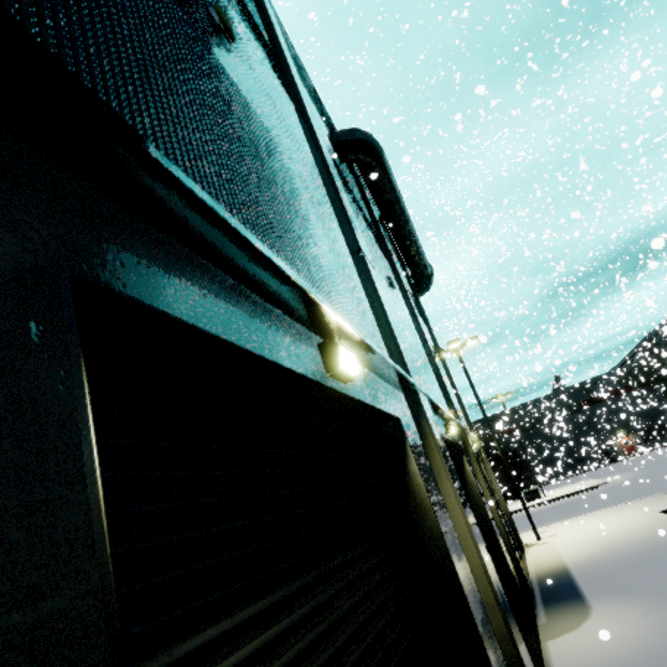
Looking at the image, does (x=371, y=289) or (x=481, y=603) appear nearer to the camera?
(x=481, y=603)

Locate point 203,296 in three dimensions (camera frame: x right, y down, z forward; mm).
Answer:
(-634, -173, 2287)

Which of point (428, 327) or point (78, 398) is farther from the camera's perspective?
point (428, 327)

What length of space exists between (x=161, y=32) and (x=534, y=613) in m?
13.9

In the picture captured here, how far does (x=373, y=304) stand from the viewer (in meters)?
7.61

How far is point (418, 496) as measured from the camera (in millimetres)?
5612

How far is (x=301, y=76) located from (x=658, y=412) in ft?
218

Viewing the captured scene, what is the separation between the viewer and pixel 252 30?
9225 mm

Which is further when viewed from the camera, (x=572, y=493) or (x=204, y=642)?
(x=572, y=493)

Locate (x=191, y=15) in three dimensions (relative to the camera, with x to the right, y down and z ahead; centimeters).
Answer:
(-133, -296, 452)

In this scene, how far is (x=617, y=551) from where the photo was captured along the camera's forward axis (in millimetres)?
14408

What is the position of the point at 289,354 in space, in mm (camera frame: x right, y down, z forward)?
(-290, 142, 3096)

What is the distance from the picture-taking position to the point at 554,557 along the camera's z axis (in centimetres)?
1645

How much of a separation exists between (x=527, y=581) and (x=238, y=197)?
1346 centimetres

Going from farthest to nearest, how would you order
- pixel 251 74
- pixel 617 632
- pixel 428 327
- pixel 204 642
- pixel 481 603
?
pixel 428 327 → pixel 617 632 → pixel 251 74 → pixel 481 603 → pixel 204 642

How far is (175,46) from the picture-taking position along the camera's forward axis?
3620 millimetres

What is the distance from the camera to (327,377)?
12.1 feet

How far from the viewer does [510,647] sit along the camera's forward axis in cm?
574

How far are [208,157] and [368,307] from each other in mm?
4512

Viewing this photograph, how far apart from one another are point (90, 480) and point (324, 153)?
8545 mm

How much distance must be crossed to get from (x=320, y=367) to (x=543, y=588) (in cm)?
1327

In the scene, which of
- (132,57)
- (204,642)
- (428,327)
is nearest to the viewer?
(204,642)

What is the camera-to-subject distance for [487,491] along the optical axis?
44.4ft
